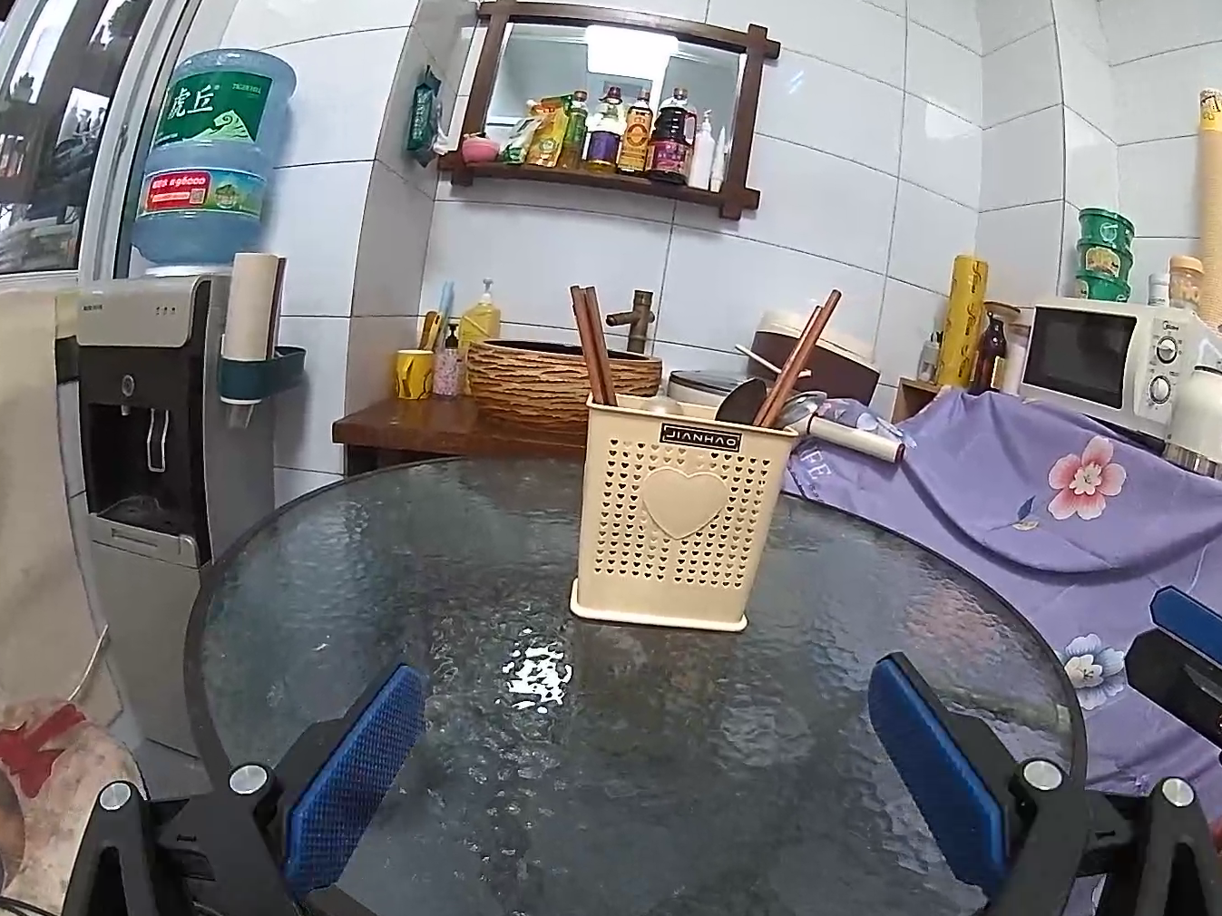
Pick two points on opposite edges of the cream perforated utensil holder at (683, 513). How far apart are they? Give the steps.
Real span ≈ 13.1 cm
Edges: (582, 504), (768, 523)
Span in the image = √((768 - 582)² + (523 - 504)²) = 187 px
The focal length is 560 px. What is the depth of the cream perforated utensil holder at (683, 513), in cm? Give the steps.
Depth = focal length × real span / span in the image = 560 × 13.1 / 187 = 39.2 cm
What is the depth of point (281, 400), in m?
0.898
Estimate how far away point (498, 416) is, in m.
1.001
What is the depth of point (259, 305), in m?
0.654
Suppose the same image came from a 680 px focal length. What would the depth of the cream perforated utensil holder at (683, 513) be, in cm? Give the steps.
Depth = focal length × real span / span in the image = 680 × 13.1 / 187 = 47.6 cm
